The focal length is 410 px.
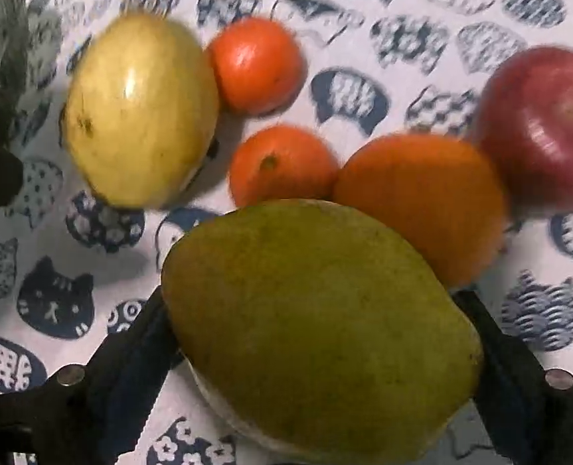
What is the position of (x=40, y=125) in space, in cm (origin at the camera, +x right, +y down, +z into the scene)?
(-14.1, -5.7, 19.7)

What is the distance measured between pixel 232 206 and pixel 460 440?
0.452 ft

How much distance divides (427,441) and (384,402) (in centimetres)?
1.8

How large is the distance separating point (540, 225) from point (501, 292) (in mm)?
36

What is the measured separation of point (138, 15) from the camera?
0.131m

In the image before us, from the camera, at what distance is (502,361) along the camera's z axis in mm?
79

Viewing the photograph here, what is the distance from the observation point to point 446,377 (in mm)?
77

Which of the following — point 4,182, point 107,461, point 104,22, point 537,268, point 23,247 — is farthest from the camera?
point 104,22

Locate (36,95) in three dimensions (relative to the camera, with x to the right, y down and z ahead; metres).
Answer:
(-0.172, -0.087, 0.230)

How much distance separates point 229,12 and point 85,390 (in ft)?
0.677

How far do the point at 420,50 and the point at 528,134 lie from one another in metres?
0.095

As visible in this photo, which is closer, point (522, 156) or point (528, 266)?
point (522, 156)

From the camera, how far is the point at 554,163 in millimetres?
116

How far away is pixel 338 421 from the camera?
75 mm

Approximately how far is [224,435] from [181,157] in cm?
10.9

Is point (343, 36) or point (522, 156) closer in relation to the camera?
point (522, 156)

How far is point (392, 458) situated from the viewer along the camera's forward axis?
3.05 inches

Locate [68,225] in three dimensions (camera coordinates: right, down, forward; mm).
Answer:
(-105, -1, 178)

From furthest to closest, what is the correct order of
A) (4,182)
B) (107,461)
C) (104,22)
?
1. (104,22)
2. (4,182)
3. (107,461)

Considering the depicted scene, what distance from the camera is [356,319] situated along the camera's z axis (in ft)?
0.254

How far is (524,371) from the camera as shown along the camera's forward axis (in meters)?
0.075

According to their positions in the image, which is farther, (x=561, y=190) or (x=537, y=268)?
(x=537, y=268)

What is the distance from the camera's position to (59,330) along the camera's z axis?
16.9 cm
